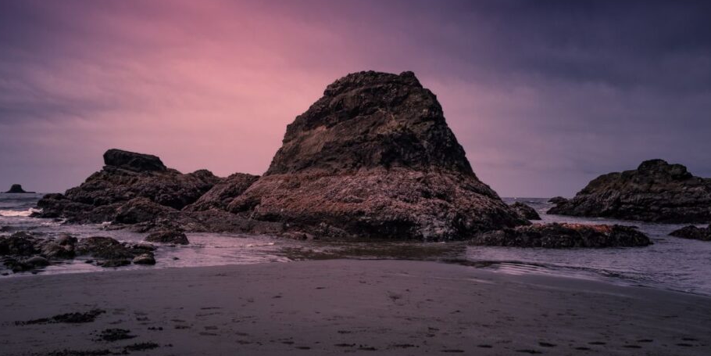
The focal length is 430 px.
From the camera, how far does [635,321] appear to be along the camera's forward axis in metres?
5.47

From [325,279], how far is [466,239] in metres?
10.7

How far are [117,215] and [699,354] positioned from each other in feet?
85.1

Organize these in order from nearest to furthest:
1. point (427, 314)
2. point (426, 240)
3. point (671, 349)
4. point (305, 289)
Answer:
1. point (671, 349)
2. point (427, 314)
3. point (305, 289)
4. point (426, 240)

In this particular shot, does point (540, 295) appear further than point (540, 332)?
Yes

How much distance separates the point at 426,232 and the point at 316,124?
12273 millimetres

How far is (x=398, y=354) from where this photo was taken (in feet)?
12.7

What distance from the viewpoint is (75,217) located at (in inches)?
1051

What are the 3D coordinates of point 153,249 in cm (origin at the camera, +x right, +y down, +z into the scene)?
(-577, 203, 1216)

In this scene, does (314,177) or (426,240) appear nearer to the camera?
(426,240)

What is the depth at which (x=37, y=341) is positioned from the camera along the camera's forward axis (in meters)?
3.99

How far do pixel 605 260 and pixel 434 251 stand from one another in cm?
467

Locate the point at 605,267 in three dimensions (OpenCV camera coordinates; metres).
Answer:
(6.11, 2.19, 10.69)

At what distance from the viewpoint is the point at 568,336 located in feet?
15.4

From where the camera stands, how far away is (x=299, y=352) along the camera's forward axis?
12.8 feet

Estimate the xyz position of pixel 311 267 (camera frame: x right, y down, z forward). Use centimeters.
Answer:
(-96, 193, 934)

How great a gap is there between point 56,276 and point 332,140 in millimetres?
17376

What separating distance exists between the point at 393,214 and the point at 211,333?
13786 millimetres

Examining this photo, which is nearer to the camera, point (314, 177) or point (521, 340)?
point (521, 340)

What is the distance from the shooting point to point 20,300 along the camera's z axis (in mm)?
5828

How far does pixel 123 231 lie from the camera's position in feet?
63.6

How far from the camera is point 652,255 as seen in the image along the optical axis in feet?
43.6

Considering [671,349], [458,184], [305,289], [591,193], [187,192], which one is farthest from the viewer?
[591,193]
